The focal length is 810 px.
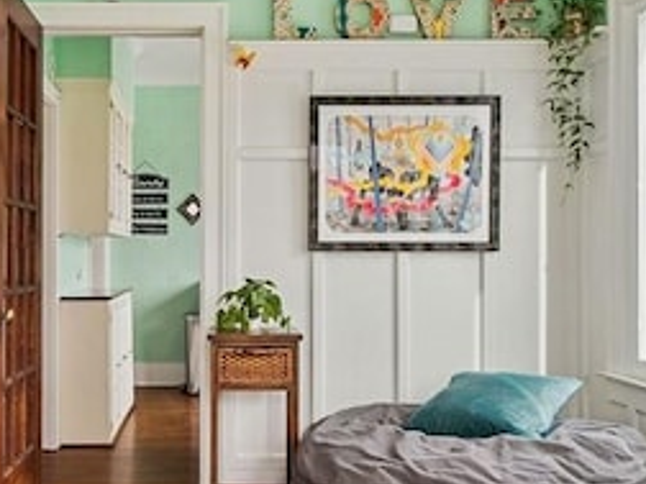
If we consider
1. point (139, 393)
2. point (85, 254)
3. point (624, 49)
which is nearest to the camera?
point (624, 49)

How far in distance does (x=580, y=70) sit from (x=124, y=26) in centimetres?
211

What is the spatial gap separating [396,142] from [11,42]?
1765 millimetres

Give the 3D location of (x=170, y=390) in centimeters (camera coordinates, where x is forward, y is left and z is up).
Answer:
(720, 140, -135)

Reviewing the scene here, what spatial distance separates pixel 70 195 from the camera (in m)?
5.03

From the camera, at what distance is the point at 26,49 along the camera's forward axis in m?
3.33

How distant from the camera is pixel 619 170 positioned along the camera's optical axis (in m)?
3.70

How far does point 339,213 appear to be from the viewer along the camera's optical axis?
3.83m

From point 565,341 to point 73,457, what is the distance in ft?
9.03

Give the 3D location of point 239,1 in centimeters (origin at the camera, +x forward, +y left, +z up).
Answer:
(383, 41, 113)

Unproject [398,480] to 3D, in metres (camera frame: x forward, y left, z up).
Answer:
(2.65, -0.23, -0.77)

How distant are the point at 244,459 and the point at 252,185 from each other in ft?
4.18

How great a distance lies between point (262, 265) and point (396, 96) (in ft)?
3.26

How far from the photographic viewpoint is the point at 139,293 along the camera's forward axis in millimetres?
7440

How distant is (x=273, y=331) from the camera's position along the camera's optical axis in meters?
3.55

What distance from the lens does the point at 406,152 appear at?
3864 mm

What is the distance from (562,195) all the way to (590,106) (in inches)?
16.6

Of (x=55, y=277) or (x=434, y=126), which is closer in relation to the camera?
(x=434, y=126)

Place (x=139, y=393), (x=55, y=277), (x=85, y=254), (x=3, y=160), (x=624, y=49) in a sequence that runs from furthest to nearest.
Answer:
(x=139, y=393) → (x=85, y=254) → (x=55, y=277) → (x=624, y=49) → (x=3, y=160)

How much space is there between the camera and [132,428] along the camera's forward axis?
5411mm

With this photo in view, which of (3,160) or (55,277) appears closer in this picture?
(3,160)

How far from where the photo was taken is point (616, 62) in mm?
3728

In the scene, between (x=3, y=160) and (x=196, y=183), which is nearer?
(x=3, y=160)
